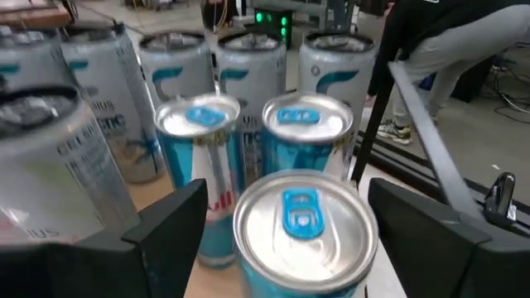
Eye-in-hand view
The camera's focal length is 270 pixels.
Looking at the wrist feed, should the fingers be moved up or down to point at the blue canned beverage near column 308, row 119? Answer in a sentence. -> That's a move up.
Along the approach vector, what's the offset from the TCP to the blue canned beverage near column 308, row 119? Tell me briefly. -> Roughly 5.1 cm ahead of the tips.
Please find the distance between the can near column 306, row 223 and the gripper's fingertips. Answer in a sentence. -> Distance is 2.1 cm.
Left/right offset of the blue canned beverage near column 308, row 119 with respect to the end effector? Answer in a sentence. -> It's 1.4 cm right.
